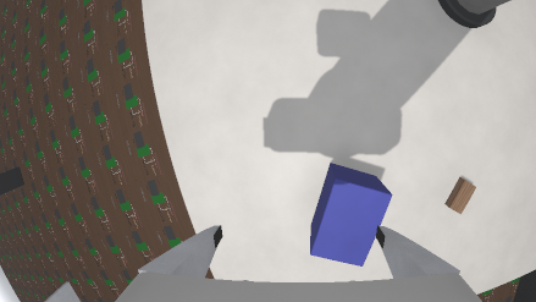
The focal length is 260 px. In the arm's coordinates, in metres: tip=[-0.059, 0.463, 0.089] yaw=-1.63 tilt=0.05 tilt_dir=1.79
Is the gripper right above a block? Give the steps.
Block: at (460, 196)
Where the gripper would land: (306, 167)
Error right in the picture ≈ 0.207 m
Error up in the picture ≈ -0.031 m
Picture right, in the arm's axes = (cos(yaw), sin(yaw)) = (cos(-1.63), sin(-1.63)) = (-0.059, -0.998)
Picture up, in the arm's axes = (-sin(yaw), cos(yaw)) = (0.998, -0.059)
Move = error right × picture right + error up × picture up = 0.207 × (-0.059, -0.998) + (-0.031) × (0.998, -0.059) = (-0.043, -0.205) m
Goal = tip + move = (-0.059, 0.463) + (-0.043, -0.205) = (-0.102, 0.258) m
Distance to move = √((-0.043)² + (-0.205)²) = 0.209 m
Lined up (within 0.02 m)? 0.209 ≥ 0.02, so no
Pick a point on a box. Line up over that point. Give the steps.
Box: at (348, 215)
Where the gripper would land: (306, 167)
Error right in the picture ≈ 0.044 m
Error up in the picture ≈ -0.031 m
Picture right, in the arm's axes = (cos(yaw), sin(yaw)) = (cos(-1.63), sin(-1.63)) = (-0.059, -0.998)
Picture up, in the arm's axes = (-sin(yaw), cos(yaw)) = (0.998, -0.059)
Move = error right × picture right + error up × picture up = 0.044 × (-0.059, -0.998) + (-0.031) × (0.998, -0.059) = (-0.034, -0.042) m
Goal = tip + move = (-0.059, 0.463) + (-0.034, -0.042) = (-0.093, 0.421) m
Distance to move = √((-0.034)² + (-0.042)²) = 0.054 m
Lined up to begin with (within 0.02 m)? 0.054 ≥ 0.02, so no
